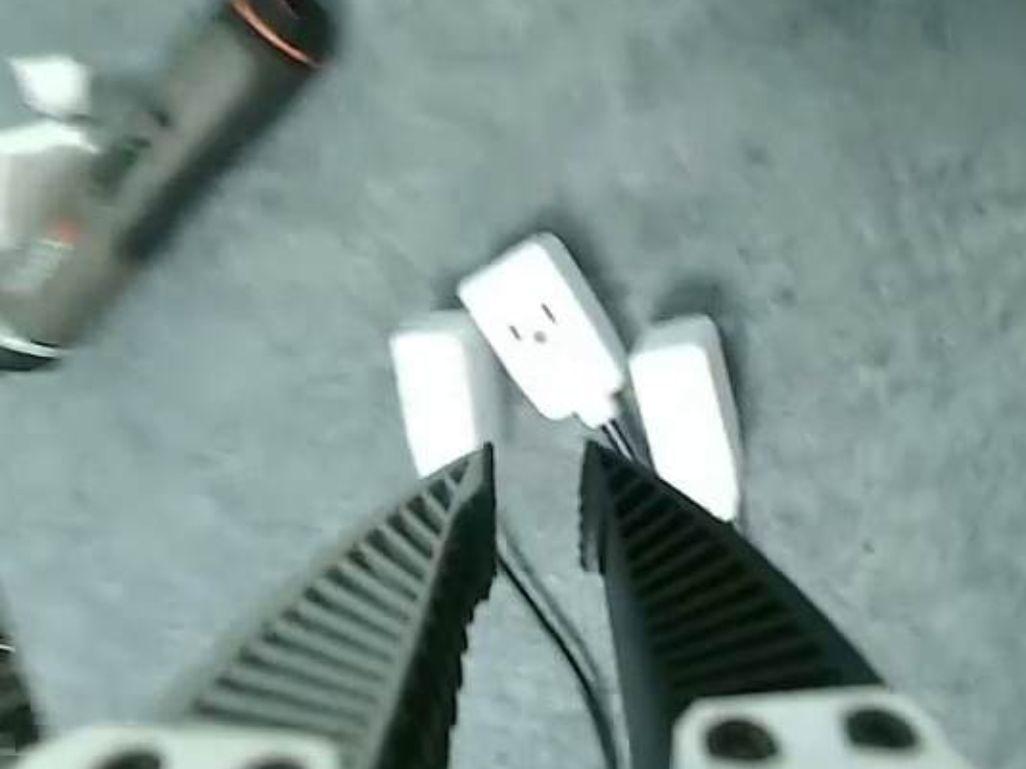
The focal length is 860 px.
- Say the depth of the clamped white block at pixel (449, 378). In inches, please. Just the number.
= 9.9
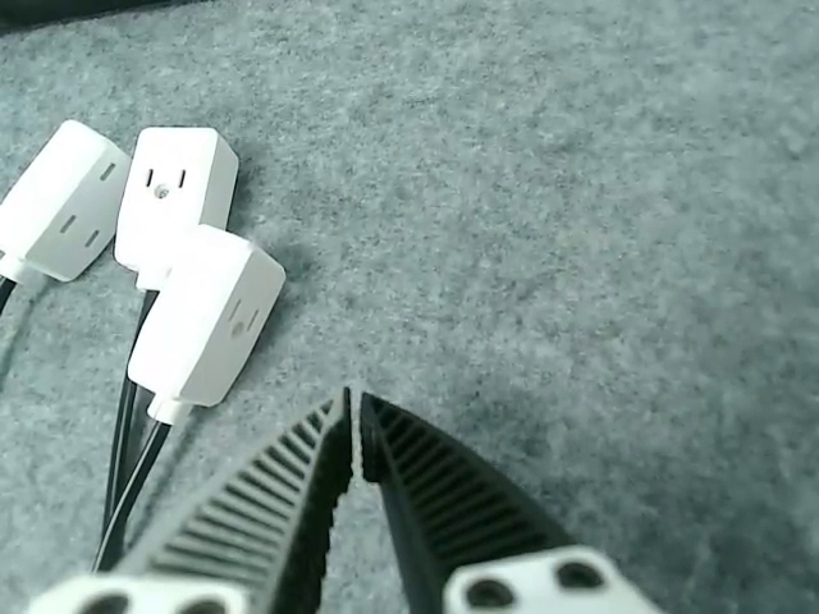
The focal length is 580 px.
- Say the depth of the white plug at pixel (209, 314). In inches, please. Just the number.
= 6.3
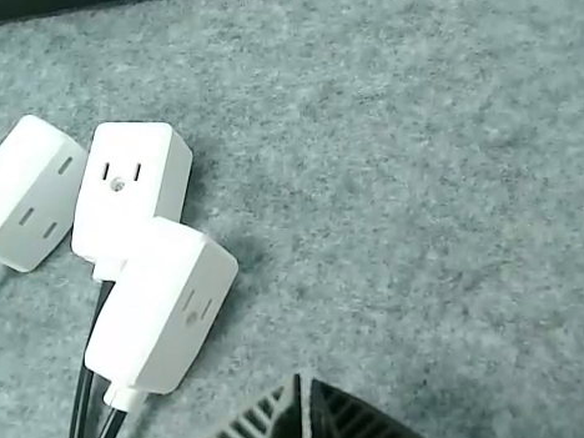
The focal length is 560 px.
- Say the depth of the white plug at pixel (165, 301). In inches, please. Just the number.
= 6.3
